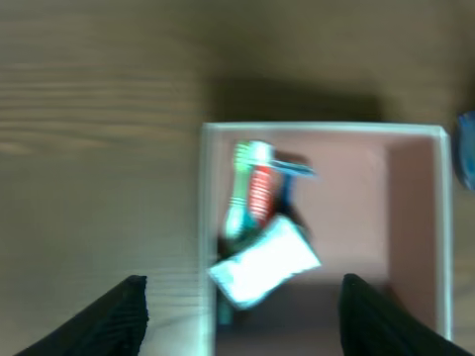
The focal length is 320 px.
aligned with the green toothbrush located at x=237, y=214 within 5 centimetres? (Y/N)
N
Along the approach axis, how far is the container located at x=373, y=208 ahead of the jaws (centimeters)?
Around 22.4 centimetres to go.
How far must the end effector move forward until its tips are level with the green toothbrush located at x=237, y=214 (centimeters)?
20.6 centimetres forward.
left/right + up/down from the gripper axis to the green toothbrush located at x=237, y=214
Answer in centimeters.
Shift 0.1 centimetres right and 10.4 centimetres down.
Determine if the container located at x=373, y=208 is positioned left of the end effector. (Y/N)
N
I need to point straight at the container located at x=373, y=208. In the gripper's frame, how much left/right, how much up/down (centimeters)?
You'd move 14.8 centimetres right and 10.8 centimetres down.
